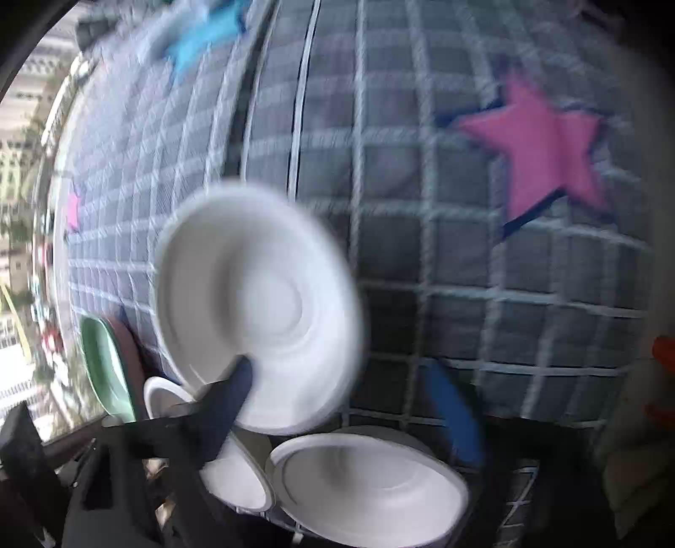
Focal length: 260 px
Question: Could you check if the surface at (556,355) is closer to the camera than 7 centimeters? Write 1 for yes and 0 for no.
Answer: 0

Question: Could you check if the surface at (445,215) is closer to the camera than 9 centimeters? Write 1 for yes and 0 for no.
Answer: 0

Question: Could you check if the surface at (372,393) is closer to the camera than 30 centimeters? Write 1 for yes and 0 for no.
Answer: 1

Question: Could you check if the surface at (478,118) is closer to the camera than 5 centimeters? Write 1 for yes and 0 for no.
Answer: 0

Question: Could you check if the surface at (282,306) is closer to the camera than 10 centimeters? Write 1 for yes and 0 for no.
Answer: 0

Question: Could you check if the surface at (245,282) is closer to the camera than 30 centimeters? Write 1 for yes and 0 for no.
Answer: 1

